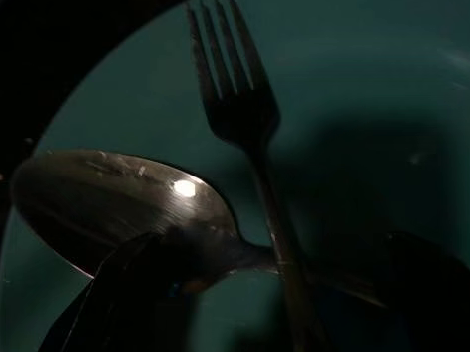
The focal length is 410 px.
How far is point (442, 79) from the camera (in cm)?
13.8
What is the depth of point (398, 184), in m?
0.12
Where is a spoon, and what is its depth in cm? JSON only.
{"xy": [87, 200], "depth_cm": 12.1}
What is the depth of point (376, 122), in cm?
13.4
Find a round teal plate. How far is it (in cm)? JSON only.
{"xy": [417, 74], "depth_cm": 14.0}
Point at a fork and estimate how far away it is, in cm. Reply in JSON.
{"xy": [241, 109], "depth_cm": 13.9}
